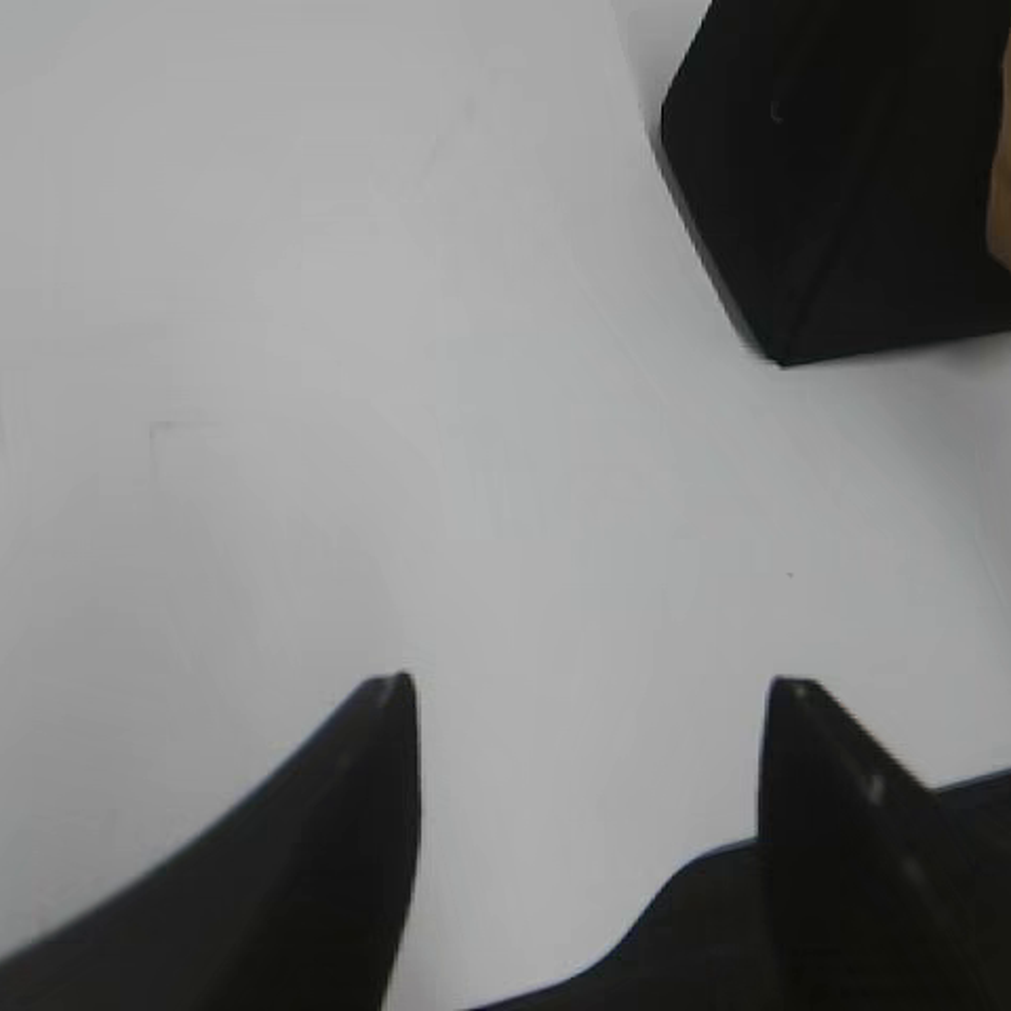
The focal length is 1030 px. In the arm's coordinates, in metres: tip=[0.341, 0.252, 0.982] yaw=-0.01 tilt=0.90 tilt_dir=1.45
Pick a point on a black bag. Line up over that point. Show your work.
Black bag: at (830, 127)
Going straight down, the gripper lands at: (485, 951)
Gap right in the picture ≈ 0.091 m
Gap up in the picture ≈ 0.235 m
Picture right, in the arm's axes = (cos(yaw), sin(yaw)) = (cos(-0.01), sin(-0.01)) = (1.000, -0.010)
Picture up, in the arm's axes = (-sin(yaw), cos(yaw)) = (0.010, 1.000)
Move = gap right × picture right + gap up × picture up = 0.091 × (1.000, -0.010) + 0.235 × (0.010, 1.000) = (0.093, 0.234) m
Target = tip + move = (0.341, 0.252) + (0.093, 0.234) = (0.434, 0.486) m
Distance to move = √(0.093² + 0.234²) = 0.252 m
Lined up before moving (within 0.02 m)? 0.252 ≥ 0.02, so no
